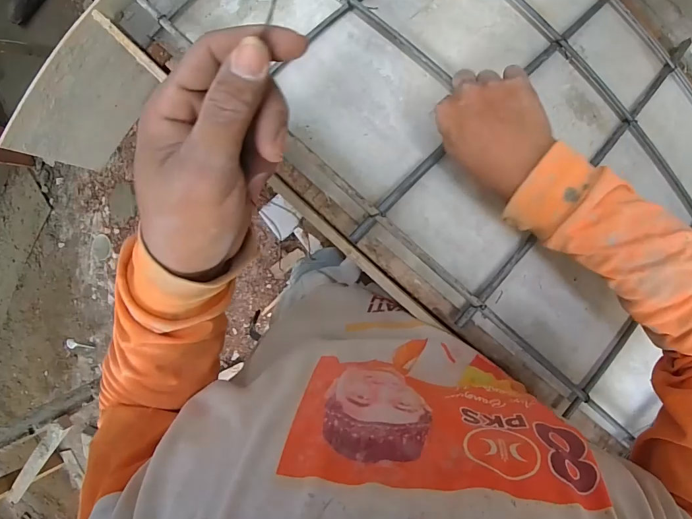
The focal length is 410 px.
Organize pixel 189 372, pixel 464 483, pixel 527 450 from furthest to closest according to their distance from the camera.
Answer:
pixel 189 372, pixel 527 450, pixel 464 483

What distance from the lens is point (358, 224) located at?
0.36 metres

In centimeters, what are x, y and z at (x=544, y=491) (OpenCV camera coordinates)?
(8.9, 11.4, 15.5)

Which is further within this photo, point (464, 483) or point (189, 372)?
point (189, 372)

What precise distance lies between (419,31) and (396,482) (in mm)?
385

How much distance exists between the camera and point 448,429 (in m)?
0.20

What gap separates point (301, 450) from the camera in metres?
0.17

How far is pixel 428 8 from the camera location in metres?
0.35

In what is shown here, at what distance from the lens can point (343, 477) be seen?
159 mm

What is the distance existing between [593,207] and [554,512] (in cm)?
18.2

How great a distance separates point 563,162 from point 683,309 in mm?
128

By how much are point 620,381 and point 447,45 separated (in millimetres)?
423

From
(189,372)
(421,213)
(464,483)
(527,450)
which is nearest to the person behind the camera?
(464,483)

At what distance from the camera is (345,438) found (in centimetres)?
17.9

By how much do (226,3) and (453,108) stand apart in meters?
0.28

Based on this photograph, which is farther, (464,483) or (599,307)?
(599,307)

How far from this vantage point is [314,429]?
7.25 inches

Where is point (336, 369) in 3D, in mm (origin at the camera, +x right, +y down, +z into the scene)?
(-7, 65, 237)

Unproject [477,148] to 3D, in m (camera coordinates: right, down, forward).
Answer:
(0.087, -0.076, 0.257)

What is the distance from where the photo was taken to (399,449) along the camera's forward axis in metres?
0.17

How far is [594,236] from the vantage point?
22.0cm

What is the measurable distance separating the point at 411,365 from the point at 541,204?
14.4cm
